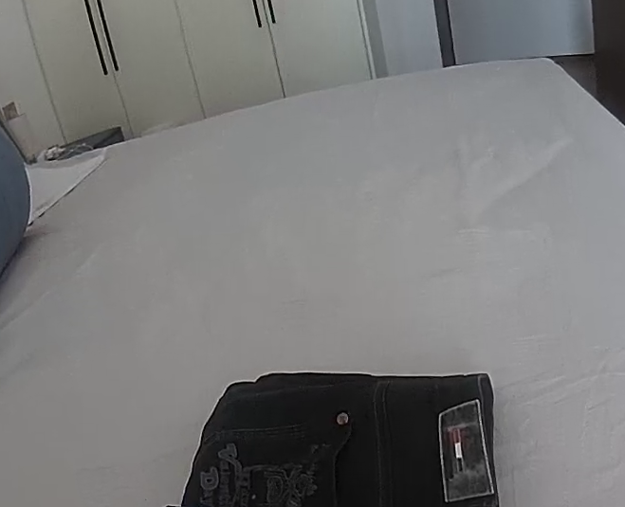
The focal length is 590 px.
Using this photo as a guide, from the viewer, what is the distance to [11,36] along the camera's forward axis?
2.778 m

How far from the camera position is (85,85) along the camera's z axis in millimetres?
3012

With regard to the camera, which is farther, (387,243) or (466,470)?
(387,243)

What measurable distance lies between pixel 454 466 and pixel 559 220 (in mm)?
431

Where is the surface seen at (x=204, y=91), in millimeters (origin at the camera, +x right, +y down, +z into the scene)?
(-570, -826, 2884)

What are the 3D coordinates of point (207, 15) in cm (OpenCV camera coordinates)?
(-55.5, -116.4, 268.7)

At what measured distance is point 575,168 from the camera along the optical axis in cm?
84.3

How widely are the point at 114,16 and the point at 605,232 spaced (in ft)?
9.300

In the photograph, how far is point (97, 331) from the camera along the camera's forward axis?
82.8 cm

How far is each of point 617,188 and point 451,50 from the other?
2.613 m

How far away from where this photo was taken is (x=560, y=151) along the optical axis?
3.017 feet

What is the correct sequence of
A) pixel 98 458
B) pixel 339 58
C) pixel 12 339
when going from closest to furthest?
pixel 98 458, pixel 12 339, pixel 339 58

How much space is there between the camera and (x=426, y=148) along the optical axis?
42.28 inches

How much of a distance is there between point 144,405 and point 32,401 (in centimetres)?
21.4

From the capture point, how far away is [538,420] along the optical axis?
1.457 ft

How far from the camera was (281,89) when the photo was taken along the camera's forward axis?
280.1 cm

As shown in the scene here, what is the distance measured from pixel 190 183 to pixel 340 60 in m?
1.634

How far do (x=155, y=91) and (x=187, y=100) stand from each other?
0.196 m

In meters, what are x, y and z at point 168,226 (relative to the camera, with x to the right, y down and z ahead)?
(-0.275, -0.056, 1.094)

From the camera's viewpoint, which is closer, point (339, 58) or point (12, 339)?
point (12, 339)

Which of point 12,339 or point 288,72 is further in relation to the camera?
point 288,72

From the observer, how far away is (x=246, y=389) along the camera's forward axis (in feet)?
1.822

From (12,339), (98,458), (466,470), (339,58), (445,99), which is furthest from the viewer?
(339,58)
